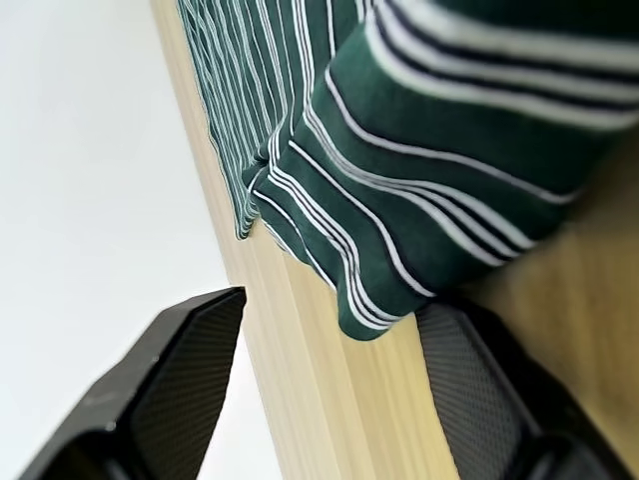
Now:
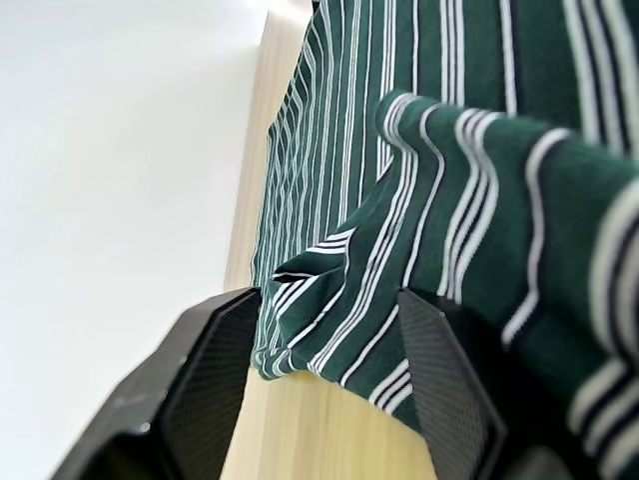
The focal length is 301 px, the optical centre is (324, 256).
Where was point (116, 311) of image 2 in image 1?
[150, 269]
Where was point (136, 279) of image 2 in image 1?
[153, 235]
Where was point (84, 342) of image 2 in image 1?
[135, 304]
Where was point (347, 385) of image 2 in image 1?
moved
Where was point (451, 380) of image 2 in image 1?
on the gripper
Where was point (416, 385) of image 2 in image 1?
on the gripper
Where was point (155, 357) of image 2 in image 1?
on the gripper
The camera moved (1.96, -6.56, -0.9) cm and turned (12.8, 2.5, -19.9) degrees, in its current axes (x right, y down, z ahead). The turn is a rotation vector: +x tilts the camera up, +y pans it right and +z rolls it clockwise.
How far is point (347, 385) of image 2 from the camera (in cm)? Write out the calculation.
In image 1: it moved, so can't triangulate
Depth by eye: about 13.5 cm
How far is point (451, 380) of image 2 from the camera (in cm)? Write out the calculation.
In image 1: it moves with the camera, so can't triangulate
Depth by eye: about 6.5 cm
